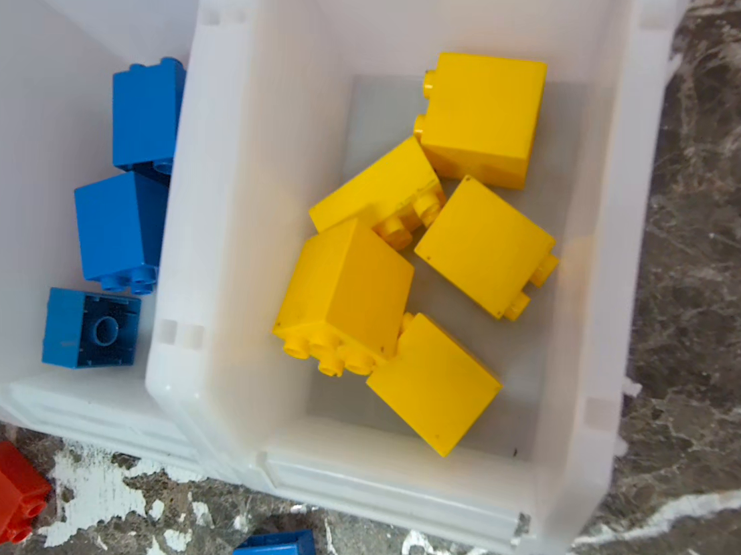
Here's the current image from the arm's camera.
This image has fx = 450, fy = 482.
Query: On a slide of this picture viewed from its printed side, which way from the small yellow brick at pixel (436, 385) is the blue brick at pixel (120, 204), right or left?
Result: Left.
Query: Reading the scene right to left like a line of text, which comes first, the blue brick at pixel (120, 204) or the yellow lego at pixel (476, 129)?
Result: The yellow lego.
